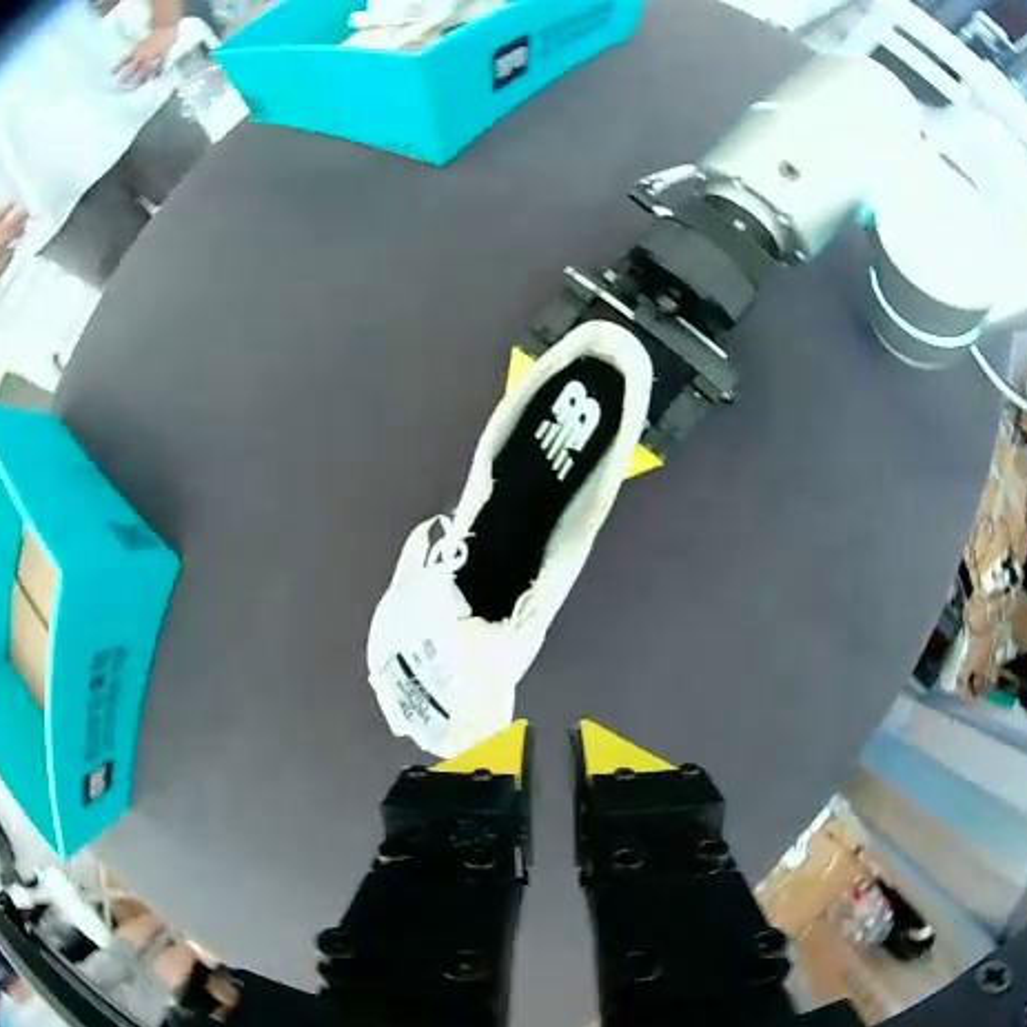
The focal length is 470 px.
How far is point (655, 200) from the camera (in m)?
0.238
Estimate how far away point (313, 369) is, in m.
0.313
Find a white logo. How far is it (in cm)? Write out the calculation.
Pixel: (566, 433)
Edge pixels: (547, 458), (586, 396)
Size in pixels = sqrt((586 - 547)^2 + (458 - 396)^2) = 73 px
Physical size: about 4.8 cm
Depth = focal length * physical size / size in pixels = 470 * 4.8 / 73 = 30.9 cm
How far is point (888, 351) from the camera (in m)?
0.349
